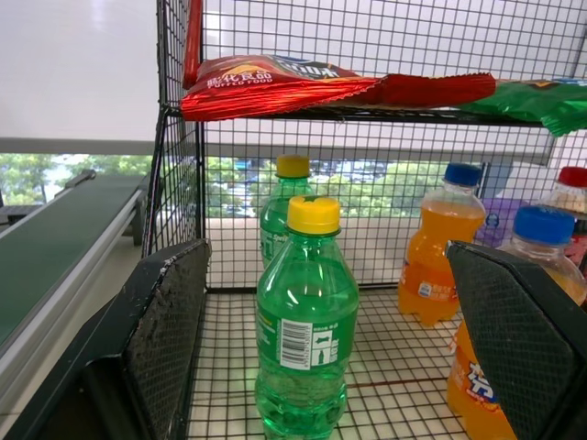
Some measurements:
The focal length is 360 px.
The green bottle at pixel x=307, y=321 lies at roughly 7.9 inches from the camera.
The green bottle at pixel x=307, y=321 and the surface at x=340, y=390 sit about 2.7 inches from each other.
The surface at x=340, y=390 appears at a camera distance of 9.3 inches.
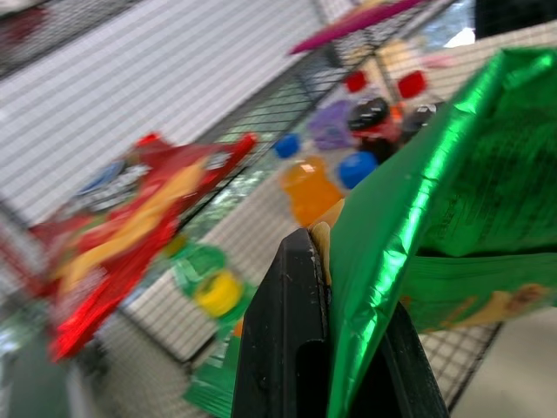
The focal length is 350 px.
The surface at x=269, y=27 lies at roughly 31.4 inches from the camera.
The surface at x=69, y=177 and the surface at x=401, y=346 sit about 25.8 inches from each other.
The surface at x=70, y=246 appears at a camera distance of 8.4 inches.
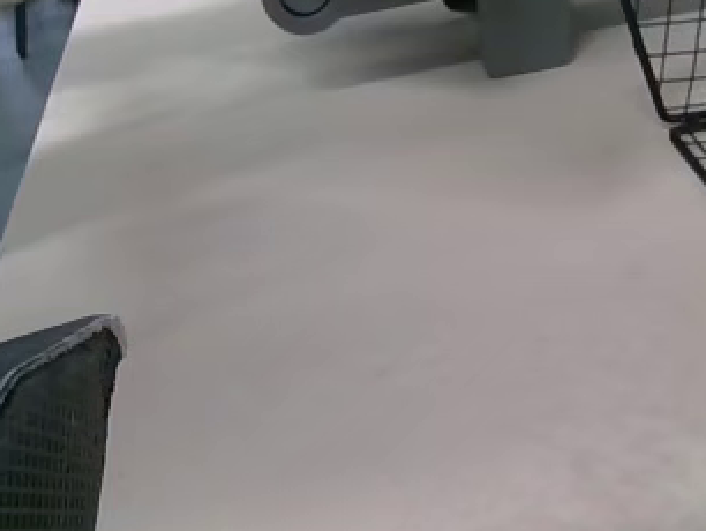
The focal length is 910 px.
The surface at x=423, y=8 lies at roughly 19.9 inches from the camera.
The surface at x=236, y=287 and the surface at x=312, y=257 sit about 1.2 inches from each other.
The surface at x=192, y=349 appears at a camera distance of 11.8 inches.
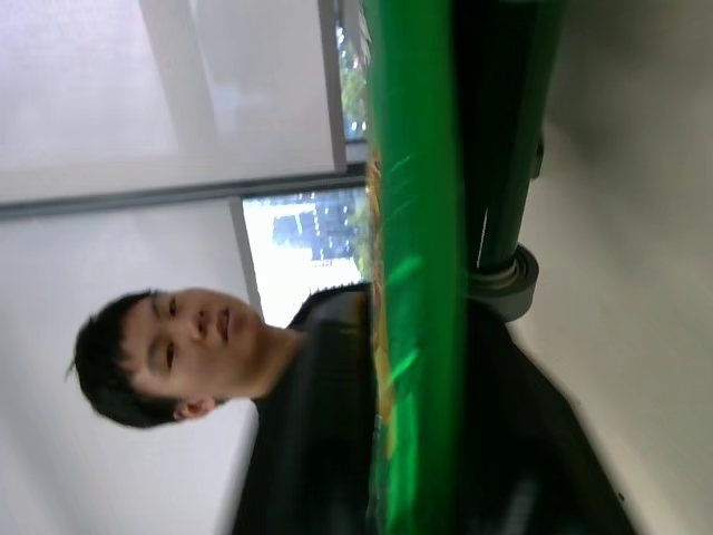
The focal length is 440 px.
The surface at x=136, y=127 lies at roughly 33.6 inches from the camera.
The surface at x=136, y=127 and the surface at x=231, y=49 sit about 9.5 inches from each other.
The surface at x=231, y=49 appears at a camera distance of 31.8 inches.
